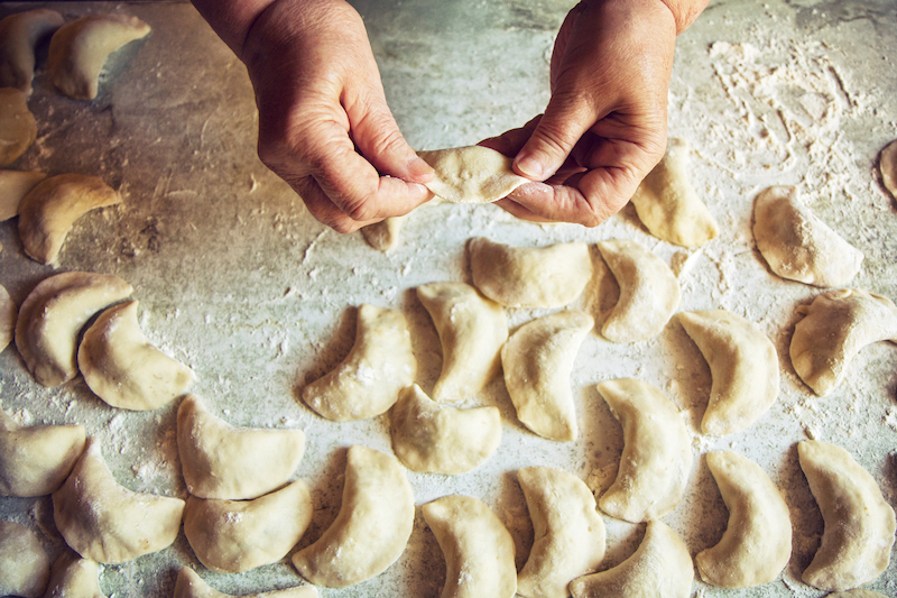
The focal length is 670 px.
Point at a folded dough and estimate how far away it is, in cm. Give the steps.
Pixel: (111, 514)
Edges: (58, 489), (173, 542)
Size in pixels = sqrt((173 - 58)^2 + (542 - 489)^2) = 127 px
True size ≈ 7.7 cm
Depth = focal length * true size / size in pixels = 670 * 7.7 / 127 = 40.6 cm
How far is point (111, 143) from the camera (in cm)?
51.8
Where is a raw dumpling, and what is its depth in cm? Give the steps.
Pixel: (362, 524)
Edges: (329, 587), (396, 460)
Size in pixels = sqrt((396 - 329)^2 + (587 - 460)^2) = 144 px
True size ≈ 8.7 cm
Depth = focal length * true size / size in pixels = 670 * 8.7 / 144 = 40.5 cm
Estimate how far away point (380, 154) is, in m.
0.384
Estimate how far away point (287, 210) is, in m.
0.489
